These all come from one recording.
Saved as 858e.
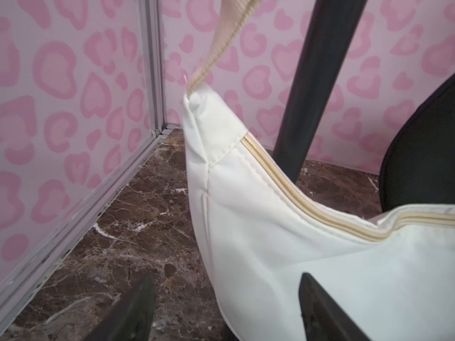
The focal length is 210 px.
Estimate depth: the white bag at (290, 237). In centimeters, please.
Measured from the camera, the white bag at (290, 237) is 12.1 cm away.

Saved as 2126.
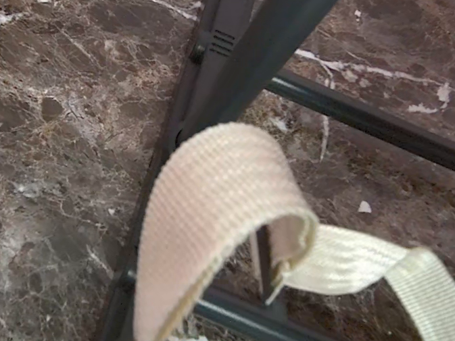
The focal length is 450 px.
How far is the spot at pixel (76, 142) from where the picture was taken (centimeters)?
The spot at pixel (76, 142) appears at a camera distance of 29.9 cm.

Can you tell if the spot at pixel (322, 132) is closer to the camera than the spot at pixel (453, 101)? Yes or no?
yes

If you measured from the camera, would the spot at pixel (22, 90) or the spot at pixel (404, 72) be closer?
Between the spot at pixel (22, 90) and the spot at pixel (404, 72), the one that comes first in depth is the spot at pixel (22, 90).

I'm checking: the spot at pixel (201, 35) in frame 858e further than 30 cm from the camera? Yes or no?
yes

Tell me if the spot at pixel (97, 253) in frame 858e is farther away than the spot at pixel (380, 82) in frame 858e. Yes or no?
no

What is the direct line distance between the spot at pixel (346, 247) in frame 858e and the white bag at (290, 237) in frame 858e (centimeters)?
The 3D distance between the spot at pixel (346, 247) in frame 858e and the white bag at (290, 237) in frame 858e comes to 3.7 cm.

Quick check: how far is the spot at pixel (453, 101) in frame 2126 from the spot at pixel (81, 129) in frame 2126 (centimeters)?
distance from the spot at pixel (453, 101) in frame 2126 to the spot at pixel (81, 129) in frame 2126 is roughly 32.0 cm

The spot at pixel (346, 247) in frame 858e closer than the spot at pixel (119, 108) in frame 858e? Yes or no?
yes

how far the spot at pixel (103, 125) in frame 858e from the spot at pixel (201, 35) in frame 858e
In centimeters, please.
The segment joining the spot at pixel (103, 125) in frame 858e and the spot at pixel (201, 35) in frame 858e has a length of 26.8 cm.

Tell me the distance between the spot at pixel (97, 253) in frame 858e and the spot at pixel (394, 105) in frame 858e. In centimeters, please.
A string stretched from the spot at pixel (97, 253) in frame 858e to the spot at pixel (394, 105) in frame 858e would measure 59.9 cm.

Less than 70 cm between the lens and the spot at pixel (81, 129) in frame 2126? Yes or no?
yes

